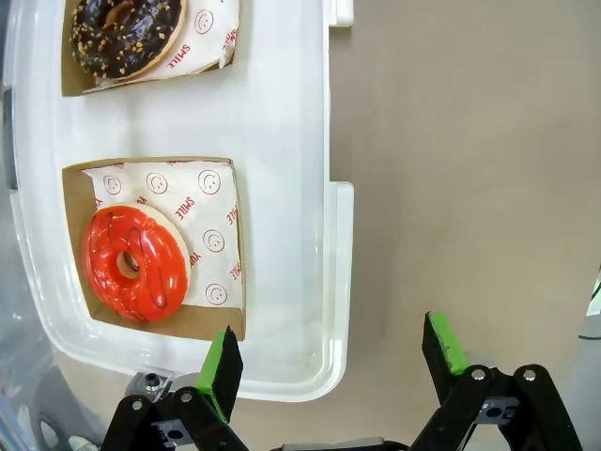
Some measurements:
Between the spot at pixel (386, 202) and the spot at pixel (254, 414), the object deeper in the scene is the spot at pixel (254, 414).
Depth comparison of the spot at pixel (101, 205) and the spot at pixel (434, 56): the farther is the spot at pixel (101, 205).
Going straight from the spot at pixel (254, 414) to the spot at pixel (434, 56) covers 35 centimetres.
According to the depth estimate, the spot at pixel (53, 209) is 26 centimetres from the camera.
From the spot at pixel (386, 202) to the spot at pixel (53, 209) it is 29 centimetres.
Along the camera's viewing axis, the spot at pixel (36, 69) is 22 centimetres out.
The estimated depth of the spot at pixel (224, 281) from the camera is 26 centimetres.
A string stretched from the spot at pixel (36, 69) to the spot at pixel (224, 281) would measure 26 centimetres.
